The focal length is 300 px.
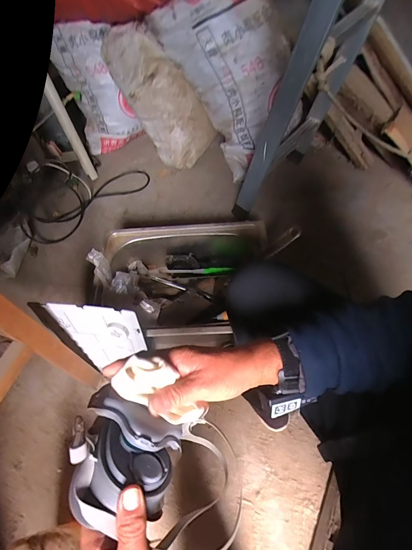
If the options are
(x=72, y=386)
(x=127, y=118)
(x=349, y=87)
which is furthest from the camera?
(x=127, y=118)

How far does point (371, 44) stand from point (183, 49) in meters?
0.651

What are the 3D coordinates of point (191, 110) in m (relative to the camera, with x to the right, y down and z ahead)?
(-0.060, -0.695, 1.263)

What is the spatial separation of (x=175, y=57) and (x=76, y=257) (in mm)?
856

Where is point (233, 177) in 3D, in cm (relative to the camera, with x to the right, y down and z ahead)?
(11.6, -41.0, 126.2)

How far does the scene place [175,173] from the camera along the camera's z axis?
1.374 metres

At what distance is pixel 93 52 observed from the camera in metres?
1.204

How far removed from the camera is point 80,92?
133.9 centimetres

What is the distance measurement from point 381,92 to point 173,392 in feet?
4.286

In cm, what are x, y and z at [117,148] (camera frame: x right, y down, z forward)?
(-44.3, -63.3, 150.3)

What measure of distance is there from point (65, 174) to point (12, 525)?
1.179 metres

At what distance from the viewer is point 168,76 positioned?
114.7 centimetres

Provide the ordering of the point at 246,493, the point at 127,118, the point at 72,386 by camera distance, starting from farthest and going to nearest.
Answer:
the point at 127,118
the point at 72,386
the point at 246,493

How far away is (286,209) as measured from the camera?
1.176 metres

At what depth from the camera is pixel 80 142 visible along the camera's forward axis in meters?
1.322

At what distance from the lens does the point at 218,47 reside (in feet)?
3.291

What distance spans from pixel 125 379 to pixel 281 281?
0.253m

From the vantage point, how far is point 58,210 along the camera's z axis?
132.6 centimetres

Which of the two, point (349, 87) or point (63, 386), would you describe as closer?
point (63, 386)

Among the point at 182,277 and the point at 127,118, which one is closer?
the point at 182,277

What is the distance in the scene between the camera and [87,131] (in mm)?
1472

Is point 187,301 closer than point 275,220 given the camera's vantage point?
Yes

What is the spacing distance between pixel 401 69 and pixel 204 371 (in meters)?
1.300
